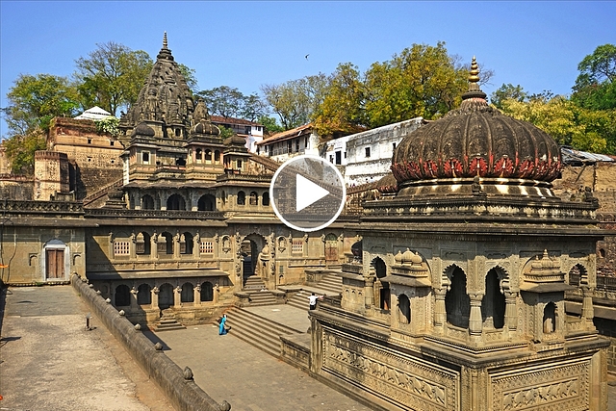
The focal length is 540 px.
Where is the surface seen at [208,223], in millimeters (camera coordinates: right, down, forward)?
(-5647, 1037, 30547)

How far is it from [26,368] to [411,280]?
360 inches

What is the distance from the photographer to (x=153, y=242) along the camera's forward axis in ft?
95.6

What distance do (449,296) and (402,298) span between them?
141cm

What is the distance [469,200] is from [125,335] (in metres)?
8.78

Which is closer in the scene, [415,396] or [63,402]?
[63,402]

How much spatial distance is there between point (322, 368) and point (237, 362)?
15.8 ft

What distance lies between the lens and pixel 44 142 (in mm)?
53219

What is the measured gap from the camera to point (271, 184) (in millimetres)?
31984

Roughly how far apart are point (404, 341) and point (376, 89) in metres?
35.9

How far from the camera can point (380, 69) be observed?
46.2 meters

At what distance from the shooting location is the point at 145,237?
101 feet

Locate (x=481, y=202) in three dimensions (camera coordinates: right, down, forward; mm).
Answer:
(4375, -73, 13570)

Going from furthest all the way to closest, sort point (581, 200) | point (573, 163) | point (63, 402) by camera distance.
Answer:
point (573, 163), point (581, 200), point (63, 402)

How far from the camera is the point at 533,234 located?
13469mm

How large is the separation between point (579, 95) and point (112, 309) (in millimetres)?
51721

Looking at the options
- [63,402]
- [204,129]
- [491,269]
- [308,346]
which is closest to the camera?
[63,402]

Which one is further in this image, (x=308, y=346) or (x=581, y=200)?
(x=308, y=346)

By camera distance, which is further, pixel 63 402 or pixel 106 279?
pixel 106 279

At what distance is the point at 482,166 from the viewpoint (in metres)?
14.7

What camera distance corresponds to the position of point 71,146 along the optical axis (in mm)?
48500

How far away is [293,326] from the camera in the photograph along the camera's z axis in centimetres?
2427

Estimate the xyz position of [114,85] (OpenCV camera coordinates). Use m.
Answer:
(-21.18, -13.14, 58.84)
